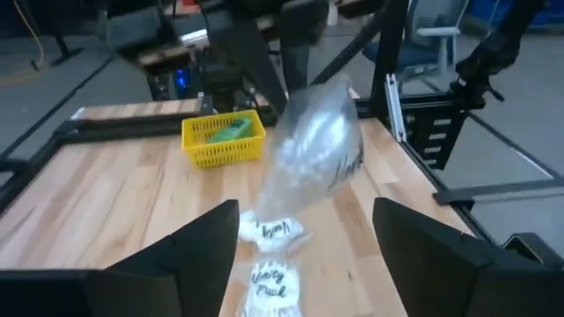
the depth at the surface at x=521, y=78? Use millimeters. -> Roughly 2924 millimeters.
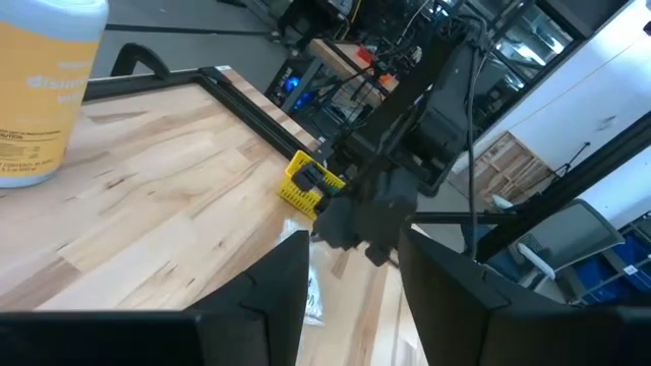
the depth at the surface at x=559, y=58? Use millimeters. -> Roughly 3753 millimeters.
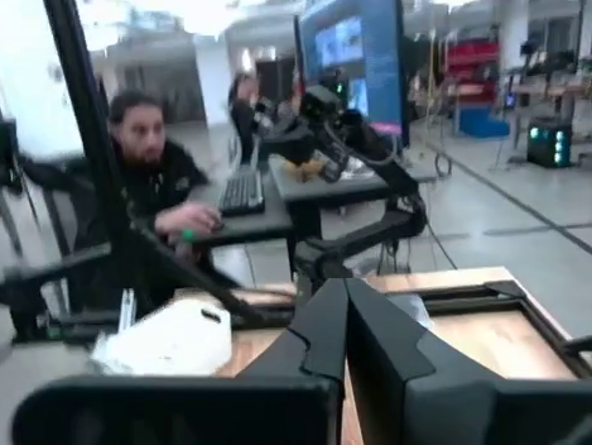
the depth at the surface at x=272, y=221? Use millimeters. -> Roughly 1185 millimeters.
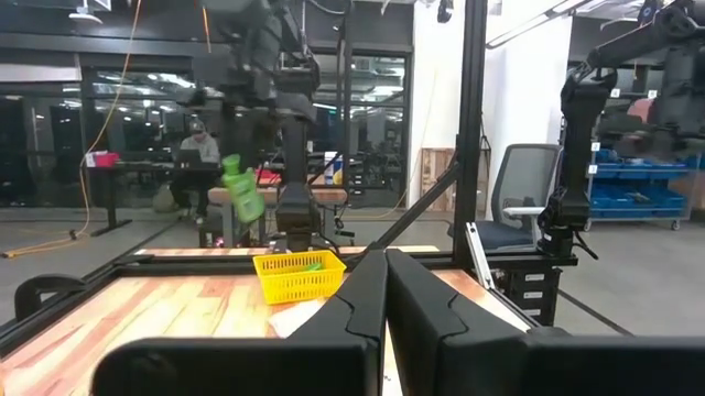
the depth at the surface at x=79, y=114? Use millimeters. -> Roughly 4015 millimeters.
